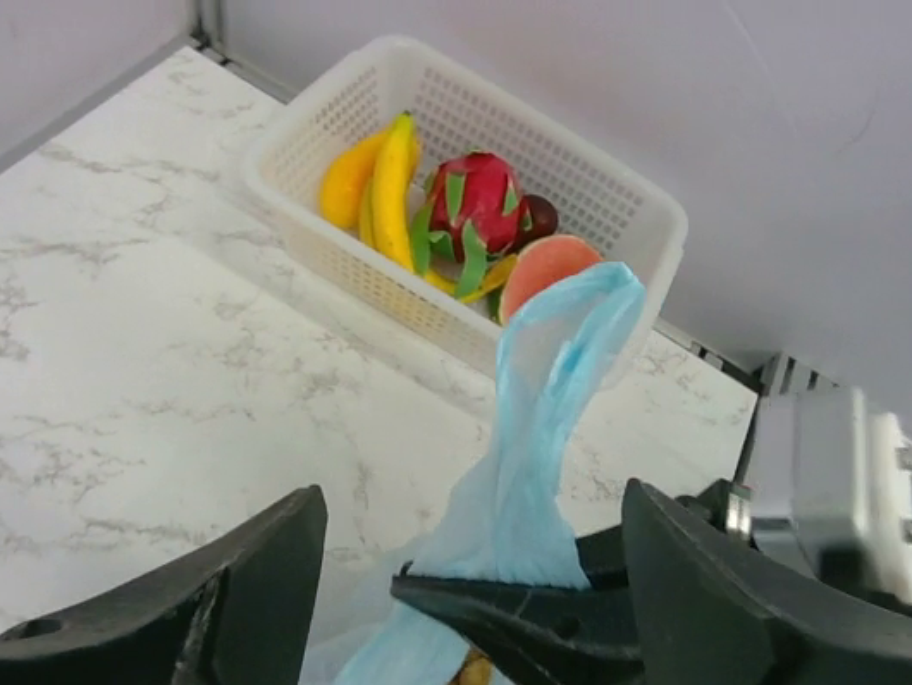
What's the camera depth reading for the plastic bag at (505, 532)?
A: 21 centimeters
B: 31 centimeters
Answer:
A
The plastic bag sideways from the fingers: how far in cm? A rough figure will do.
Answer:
right by 1 centimeter
